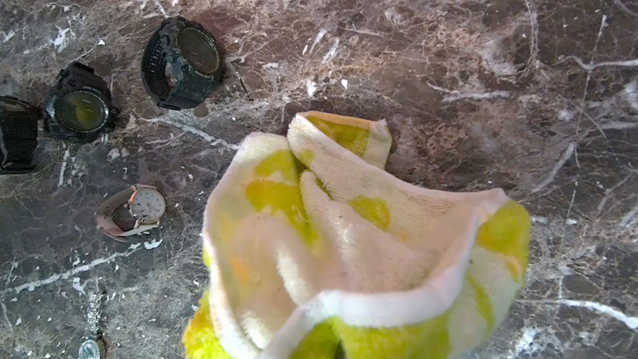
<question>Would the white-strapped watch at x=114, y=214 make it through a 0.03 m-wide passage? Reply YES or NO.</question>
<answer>NO</answer>
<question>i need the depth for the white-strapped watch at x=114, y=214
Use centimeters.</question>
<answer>Approximately 31.2 cm</answer>
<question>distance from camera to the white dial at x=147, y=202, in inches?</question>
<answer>Approximately 11.2 in</answer>
